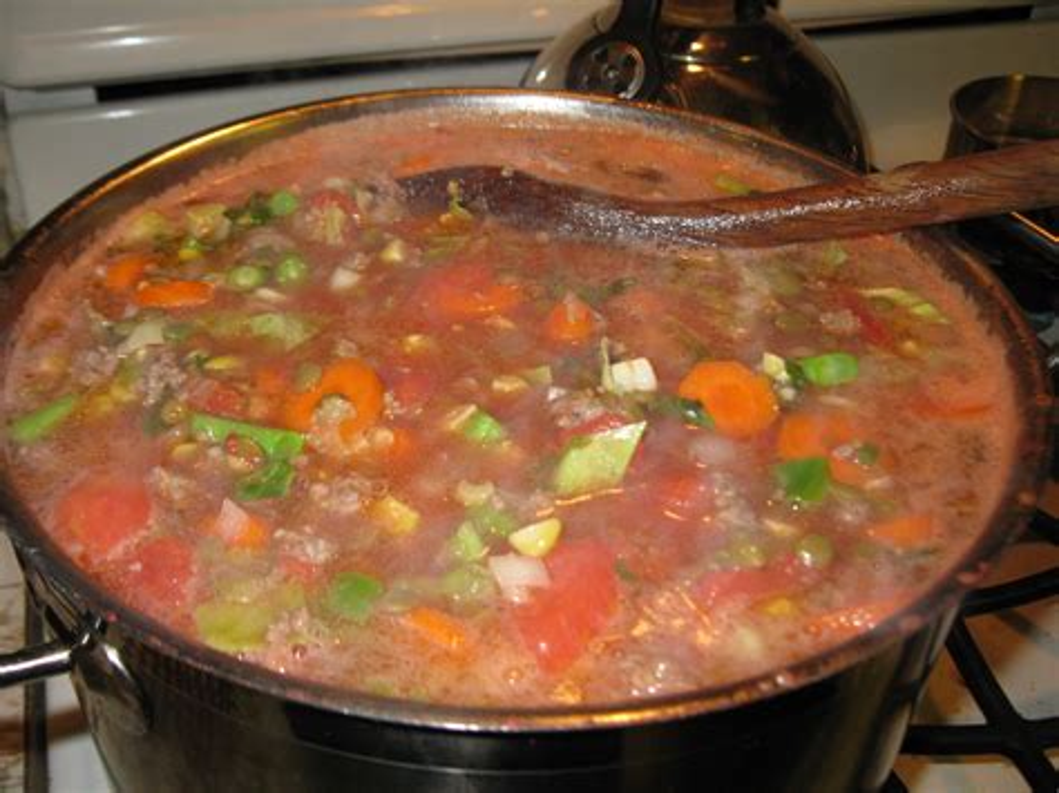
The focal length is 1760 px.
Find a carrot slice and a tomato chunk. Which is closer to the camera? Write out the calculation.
Carrot slice: pixel (345, 387), depth: about 50.0 cm
Tomato chunk: pixel (570, 604), depth: about 44.1 cm
Comparison: 44.1 < 50.0
Closer: tomato chunk
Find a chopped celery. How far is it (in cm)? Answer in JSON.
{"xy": [251, 432], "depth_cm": 48.3}
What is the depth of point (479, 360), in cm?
51.7
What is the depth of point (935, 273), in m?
0.556
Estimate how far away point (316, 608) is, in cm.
43.8
